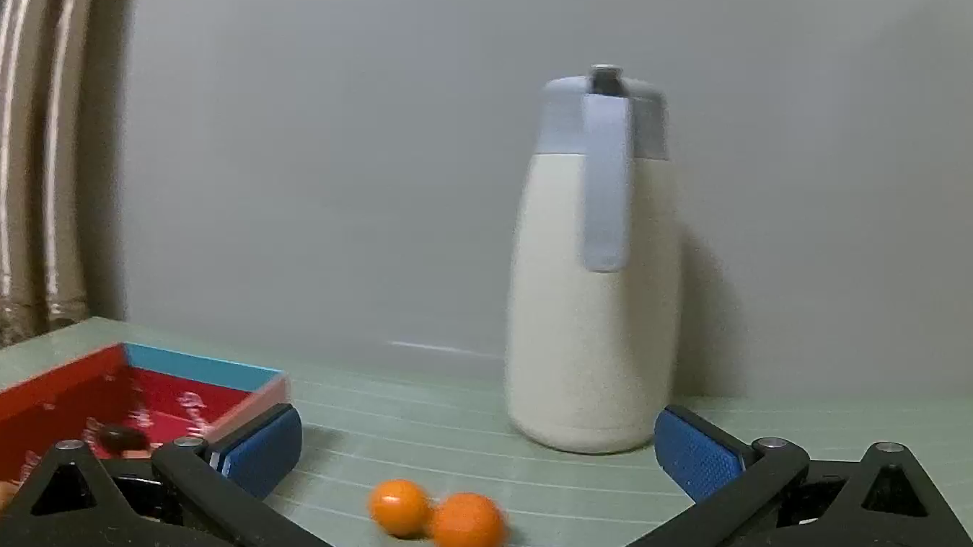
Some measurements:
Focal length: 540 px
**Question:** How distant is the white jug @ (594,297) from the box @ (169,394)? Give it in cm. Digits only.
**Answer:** 33.3

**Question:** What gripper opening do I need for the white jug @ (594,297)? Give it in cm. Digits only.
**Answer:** 11.9

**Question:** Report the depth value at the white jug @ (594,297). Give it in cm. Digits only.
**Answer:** 34.8

